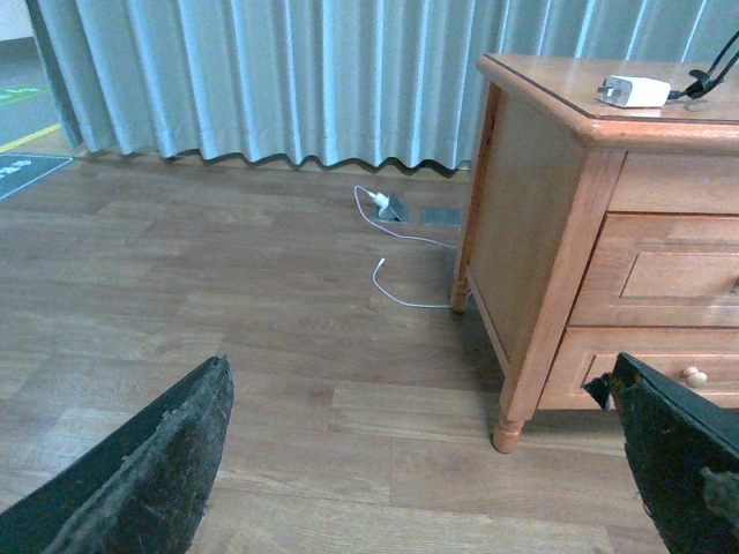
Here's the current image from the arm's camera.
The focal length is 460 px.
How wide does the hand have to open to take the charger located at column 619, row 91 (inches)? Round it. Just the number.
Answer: 1
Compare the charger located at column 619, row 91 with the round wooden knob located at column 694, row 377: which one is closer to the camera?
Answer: charger
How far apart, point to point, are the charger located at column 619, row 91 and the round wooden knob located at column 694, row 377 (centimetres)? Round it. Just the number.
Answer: 38
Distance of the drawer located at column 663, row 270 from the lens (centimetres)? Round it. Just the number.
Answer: 51
